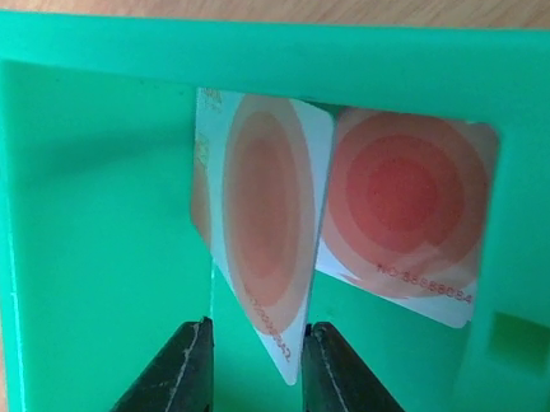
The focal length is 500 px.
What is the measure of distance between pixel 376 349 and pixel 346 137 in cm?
6.8

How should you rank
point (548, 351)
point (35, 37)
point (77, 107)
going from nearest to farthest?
point (548, 351) < point (35, 37) < point (77, 107)

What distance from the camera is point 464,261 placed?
0.406 feet

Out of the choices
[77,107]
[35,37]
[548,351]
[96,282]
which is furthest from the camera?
[96,282]

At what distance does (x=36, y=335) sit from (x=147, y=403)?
0.081 metres

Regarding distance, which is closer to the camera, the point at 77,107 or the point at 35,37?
the point at 35,37

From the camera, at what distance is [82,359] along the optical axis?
145 millimetres

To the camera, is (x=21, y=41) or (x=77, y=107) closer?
(x=21, y=41)

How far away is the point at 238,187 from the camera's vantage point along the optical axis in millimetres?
120

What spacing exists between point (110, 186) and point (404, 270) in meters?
0.083

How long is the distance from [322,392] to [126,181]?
0.088 m

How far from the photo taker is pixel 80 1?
19.6cm

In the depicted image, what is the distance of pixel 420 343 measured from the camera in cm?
14.7

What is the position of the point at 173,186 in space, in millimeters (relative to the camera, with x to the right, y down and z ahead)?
(-33, -6, 160)

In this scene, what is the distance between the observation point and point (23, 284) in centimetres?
12.3

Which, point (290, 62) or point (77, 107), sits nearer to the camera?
point (290, 62)

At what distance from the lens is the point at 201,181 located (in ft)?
0.510

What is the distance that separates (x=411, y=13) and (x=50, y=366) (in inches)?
5.36

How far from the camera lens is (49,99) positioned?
115mm

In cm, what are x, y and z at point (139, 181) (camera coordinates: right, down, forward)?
(-4.0, -0.7, 14.7)

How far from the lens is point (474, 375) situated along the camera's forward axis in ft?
0.209

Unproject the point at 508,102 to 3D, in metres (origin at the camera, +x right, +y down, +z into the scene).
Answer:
(0.025, -0.011, 0.054)

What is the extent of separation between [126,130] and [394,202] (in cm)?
7.5
